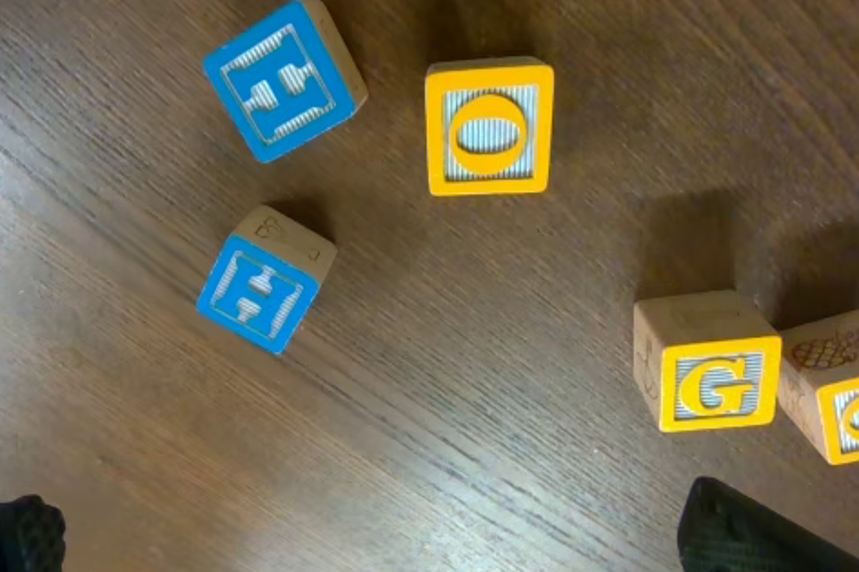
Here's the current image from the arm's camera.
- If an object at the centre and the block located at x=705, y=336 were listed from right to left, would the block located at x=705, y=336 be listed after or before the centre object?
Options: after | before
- before
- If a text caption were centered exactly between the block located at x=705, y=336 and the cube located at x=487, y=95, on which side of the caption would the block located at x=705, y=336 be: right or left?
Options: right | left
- right
